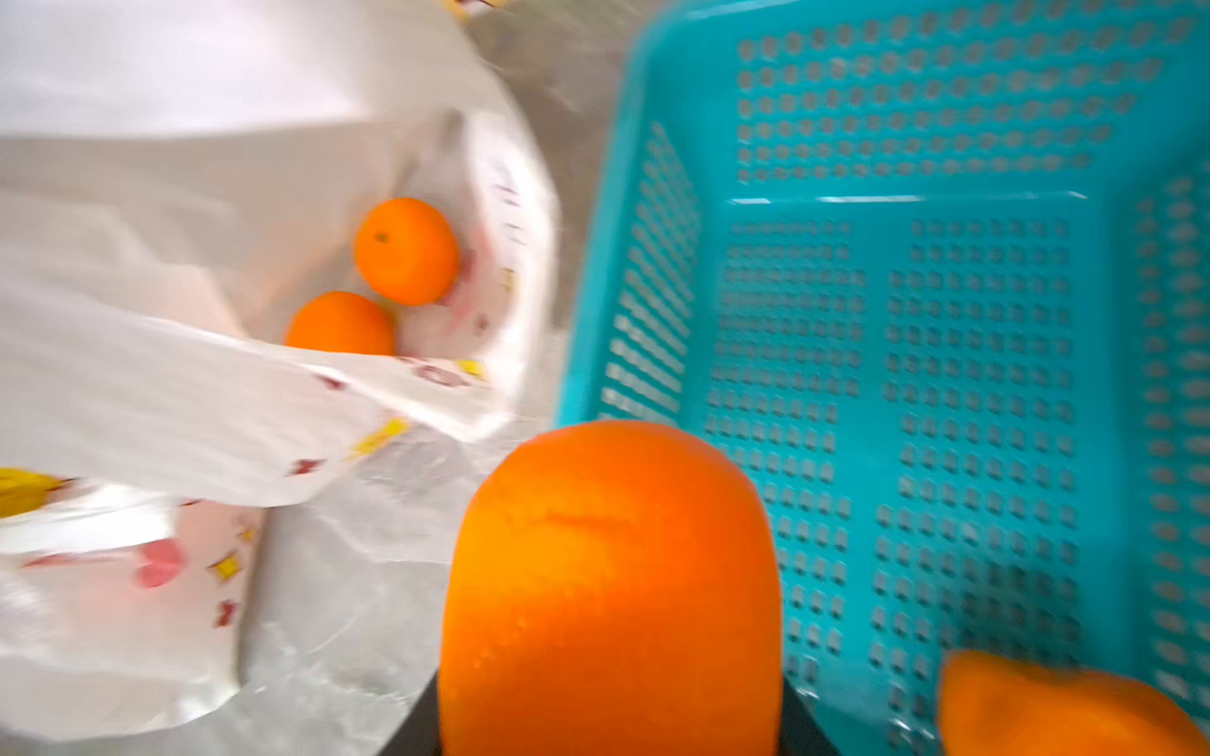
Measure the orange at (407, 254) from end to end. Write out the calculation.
Actual size: about 6.9 cm
Edges: (384, 295), (433, 208)
Size in the image = sqrt((433 - 384)^2 + (295 - 208)^2) = 100 px
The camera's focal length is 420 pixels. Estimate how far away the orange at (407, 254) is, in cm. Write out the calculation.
Depth = focal length * actual size / size in the image = 420 * 6.9 / 100 = 29.0 cm
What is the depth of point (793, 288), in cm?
25.4
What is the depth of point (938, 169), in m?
0.231
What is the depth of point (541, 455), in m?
0.066
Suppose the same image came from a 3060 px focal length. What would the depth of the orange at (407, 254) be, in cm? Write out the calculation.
Depth = focal length * actual size / size in the image = 3060 * 6.9 / 100 = 211.1 cm
